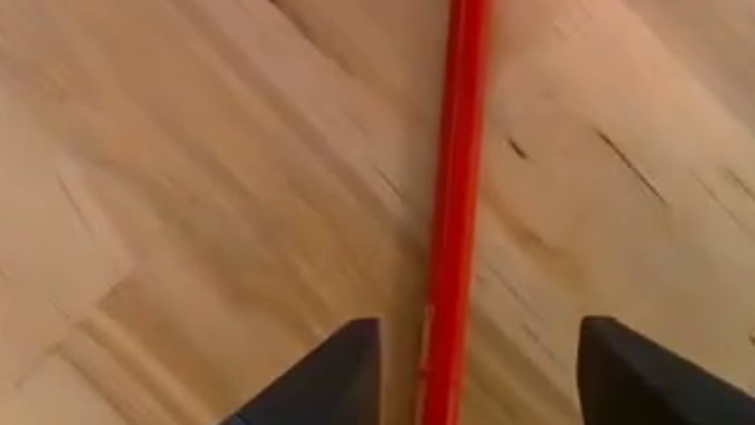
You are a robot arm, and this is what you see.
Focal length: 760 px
Ignoring sideways offset, the thin red pencil at pixel <452, 241> is ahead of the fingertips along the gripper's axis by 3.0 cm.
To line the gripper up with the thin red pencil at pixel <452, 241>, it should move 0.5 cm to the left and 0.4 cm up.
